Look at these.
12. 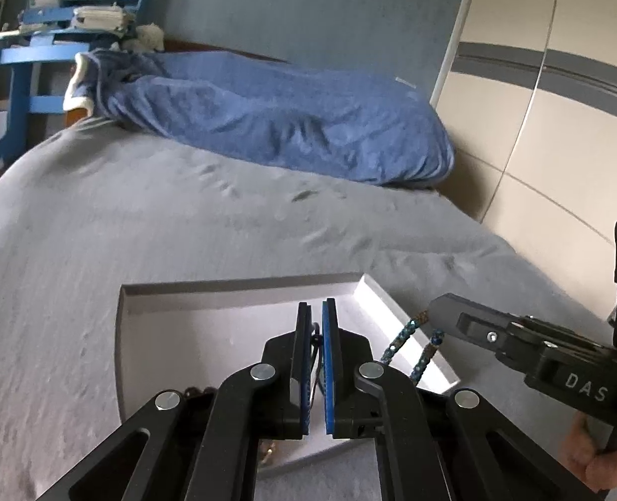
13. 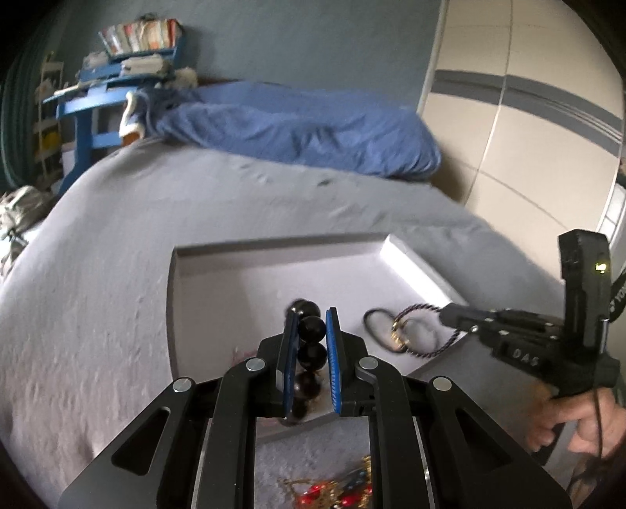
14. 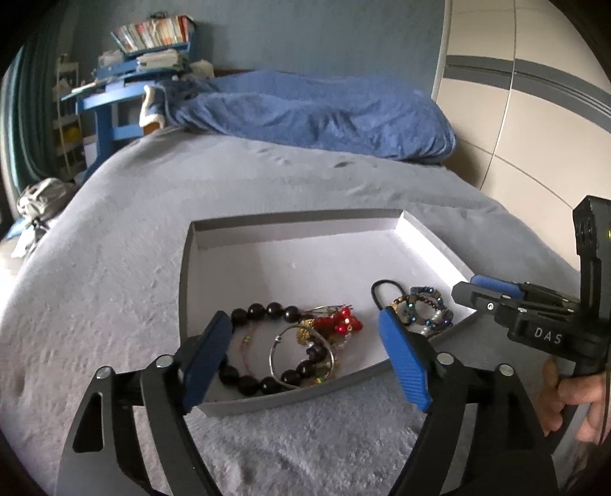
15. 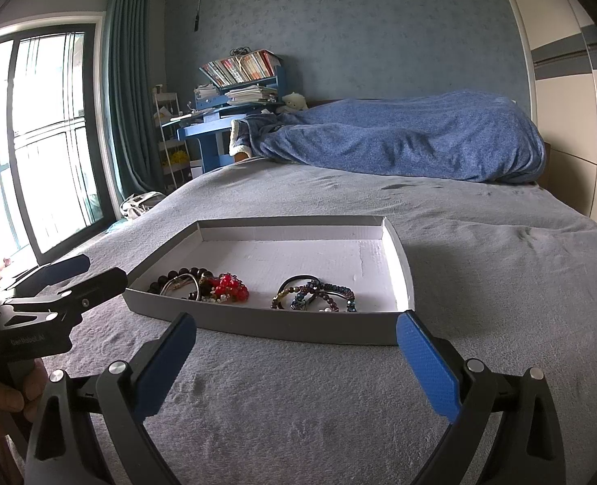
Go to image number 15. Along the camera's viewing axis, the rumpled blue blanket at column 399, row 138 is 85.9 cm out.
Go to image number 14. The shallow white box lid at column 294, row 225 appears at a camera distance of 27.8 cm.
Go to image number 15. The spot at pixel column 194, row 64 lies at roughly 171.7 cm from the camera.
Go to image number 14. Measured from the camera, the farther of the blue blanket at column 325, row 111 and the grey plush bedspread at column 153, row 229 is the blue blanket.
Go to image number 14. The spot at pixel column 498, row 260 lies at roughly 33.5 cm from the camera.
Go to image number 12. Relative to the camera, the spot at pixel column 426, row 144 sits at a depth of 98.4 cm.
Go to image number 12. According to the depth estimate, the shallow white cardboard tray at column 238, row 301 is 32.3 cm from the camera.
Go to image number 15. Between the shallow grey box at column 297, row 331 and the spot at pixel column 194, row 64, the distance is 247.9 cm.
